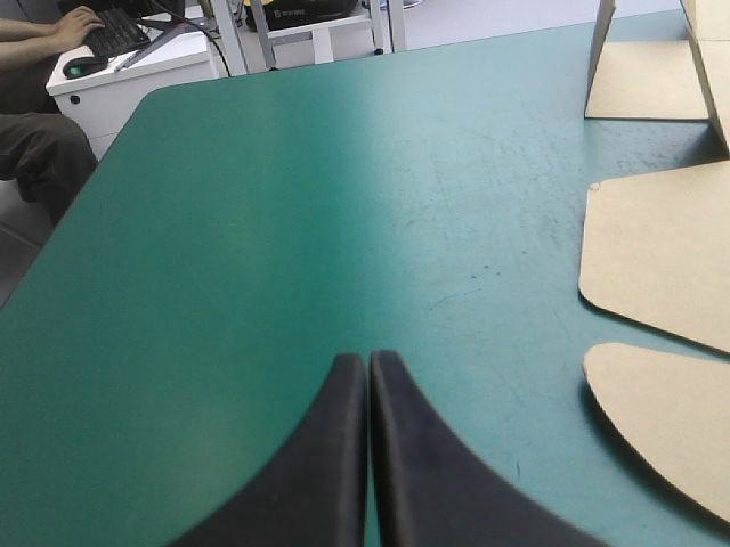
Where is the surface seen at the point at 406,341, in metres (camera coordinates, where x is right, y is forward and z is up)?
(0.025, 0.305, -0.052)

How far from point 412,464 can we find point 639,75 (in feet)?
1.702

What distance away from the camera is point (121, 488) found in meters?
0.261

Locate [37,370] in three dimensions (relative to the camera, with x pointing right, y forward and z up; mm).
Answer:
(-184, 325, -72)

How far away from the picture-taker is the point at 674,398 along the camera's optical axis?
0.822 feet

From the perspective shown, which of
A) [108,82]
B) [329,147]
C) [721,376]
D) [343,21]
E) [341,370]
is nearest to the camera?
[341,370]

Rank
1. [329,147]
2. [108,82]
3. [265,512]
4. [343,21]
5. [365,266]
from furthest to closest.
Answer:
[343,21]
[108,82]
[329,147]
[365,266]
[265,512]

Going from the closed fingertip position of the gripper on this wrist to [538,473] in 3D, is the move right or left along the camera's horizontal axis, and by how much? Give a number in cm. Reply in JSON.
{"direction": "right", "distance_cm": 7.4}

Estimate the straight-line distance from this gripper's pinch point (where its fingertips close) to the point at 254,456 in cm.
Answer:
16.7

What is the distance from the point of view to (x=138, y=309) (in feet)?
1.164

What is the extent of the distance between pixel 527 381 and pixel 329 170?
243mm

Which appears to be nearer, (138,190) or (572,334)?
(572,334)

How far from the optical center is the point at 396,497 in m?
0.068

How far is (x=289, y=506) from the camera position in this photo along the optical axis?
0.066 meters

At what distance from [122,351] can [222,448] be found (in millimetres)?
99

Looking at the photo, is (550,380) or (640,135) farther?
(640,135)

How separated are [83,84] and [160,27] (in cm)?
24.4

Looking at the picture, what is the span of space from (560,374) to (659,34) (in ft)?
1.472

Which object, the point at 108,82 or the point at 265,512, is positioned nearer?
the point at 265,512

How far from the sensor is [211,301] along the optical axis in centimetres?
35.1

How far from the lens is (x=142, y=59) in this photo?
1215 mm

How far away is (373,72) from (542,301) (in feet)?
1.185

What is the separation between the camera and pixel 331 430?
0.280ft

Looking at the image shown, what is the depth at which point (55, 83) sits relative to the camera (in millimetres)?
1217

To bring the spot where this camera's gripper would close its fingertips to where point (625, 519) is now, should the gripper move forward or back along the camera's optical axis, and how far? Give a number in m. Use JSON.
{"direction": "forward", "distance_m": 0.102}

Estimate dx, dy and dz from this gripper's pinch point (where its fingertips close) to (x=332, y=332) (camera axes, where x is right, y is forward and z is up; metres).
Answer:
(-0.018, 0.198, -0.018)

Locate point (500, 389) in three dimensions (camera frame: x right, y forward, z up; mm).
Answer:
(67, 274, -70)
